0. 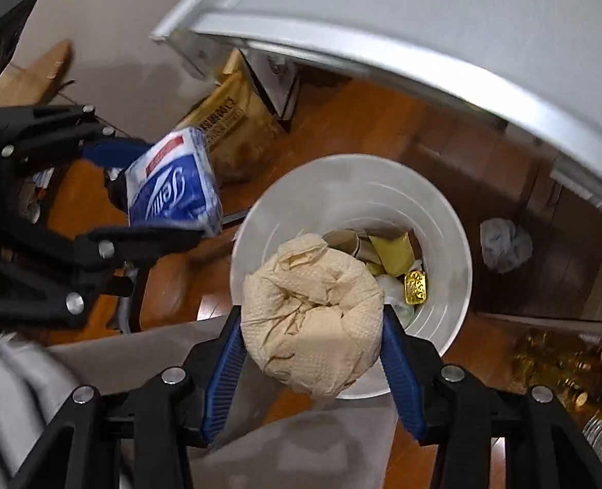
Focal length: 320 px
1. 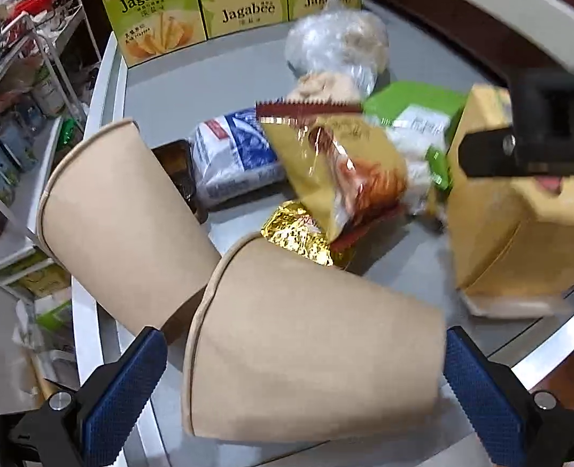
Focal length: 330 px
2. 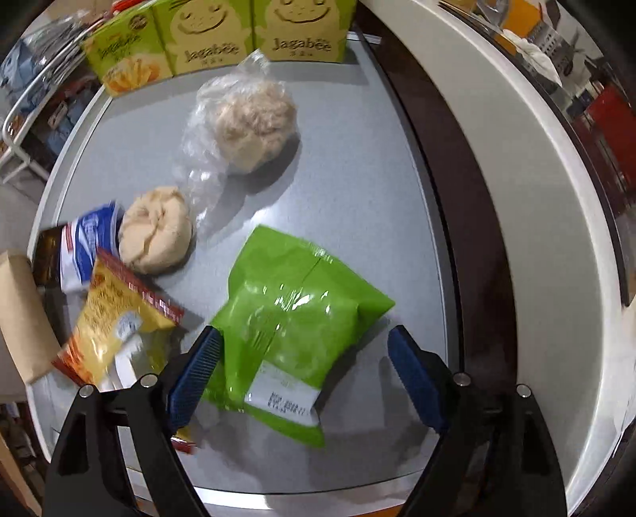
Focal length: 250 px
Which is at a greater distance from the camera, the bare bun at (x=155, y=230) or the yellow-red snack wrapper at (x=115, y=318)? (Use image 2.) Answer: Between the yellow-red snack wrapper at (x=115, y=318) and the bare bun at (x=155, y=230), the one that lies farther from the camera is the bare bun.
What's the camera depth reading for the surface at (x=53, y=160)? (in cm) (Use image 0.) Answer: The surface at (x=53, y=160) appears at a camera distance of 12.9 cm.
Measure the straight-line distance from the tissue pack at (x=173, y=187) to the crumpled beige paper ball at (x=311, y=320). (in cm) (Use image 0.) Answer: The distance separating the tissue pack at (x=173, y=187) and the crumpled beige paper ball at (x=311, y=320) is roughly 8.6 cm.
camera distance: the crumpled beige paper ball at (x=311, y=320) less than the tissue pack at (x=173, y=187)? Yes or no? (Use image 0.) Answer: yes
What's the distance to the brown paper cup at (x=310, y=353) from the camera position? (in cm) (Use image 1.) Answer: The camera is separated from the brown paper cup at (x=310, y=353) by 10.1 cm.
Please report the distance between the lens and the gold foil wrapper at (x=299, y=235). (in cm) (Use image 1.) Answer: Measured from the camera, the gold foil wrapper at (x=299, y=235) is 16.6 cm away.
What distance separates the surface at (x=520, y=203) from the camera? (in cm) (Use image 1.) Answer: From where the picture was taken, the surface at (x=520, y=203) is about 10.0 cm away.
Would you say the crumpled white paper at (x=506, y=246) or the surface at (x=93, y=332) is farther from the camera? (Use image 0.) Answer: Between the crumpled white paper at (x=506, y=246) and the surface at (x=93, y=332), the more distant from the lens is the surface at (x=93, y=332).
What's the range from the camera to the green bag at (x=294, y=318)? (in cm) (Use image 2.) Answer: The distance between the lens and the green bag at (x=294, y=318) is 11.2 cm.
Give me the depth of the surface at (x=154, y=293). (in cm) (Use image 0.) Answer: Relative to the camera, the surface at (x=154, y=293) sits at a depth of 105.4 cm.
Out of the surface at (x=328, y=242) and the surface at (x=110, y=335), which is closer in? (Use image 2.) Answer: The surface at (x=328, y=242) and the surface at (x=110, y=335) differ in depth, and the closer of them is the surface at (x=110, y=335).
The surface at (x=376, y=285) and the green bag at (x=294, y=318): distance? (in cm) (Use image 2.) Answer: A straight line from the surface at (x=376, y=285) to the green bag at (x=294, y=318) would be 6.4 cm long.
